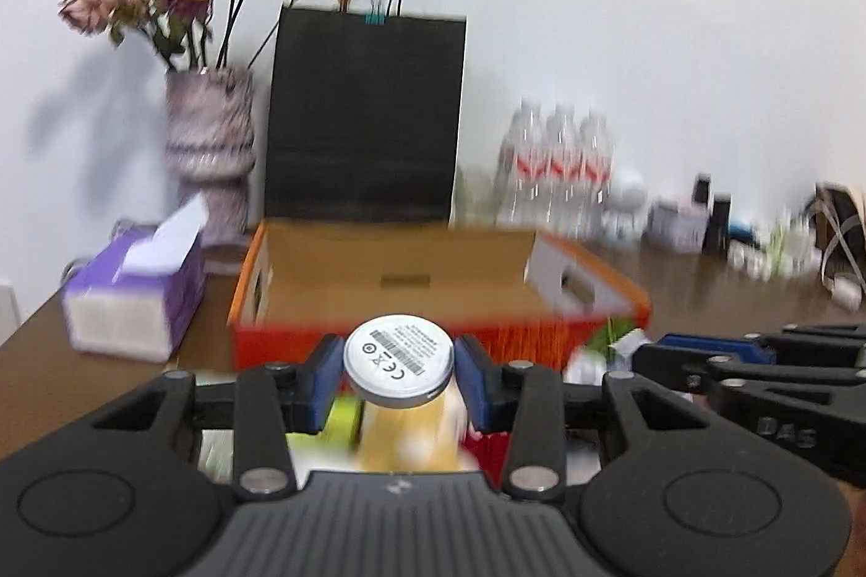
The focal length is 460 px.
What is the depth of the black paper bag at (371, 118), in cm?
61.2
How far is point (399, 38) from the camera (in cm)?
57.9
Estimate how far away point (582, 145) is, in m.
0.726
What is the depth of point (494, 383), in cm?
10.5
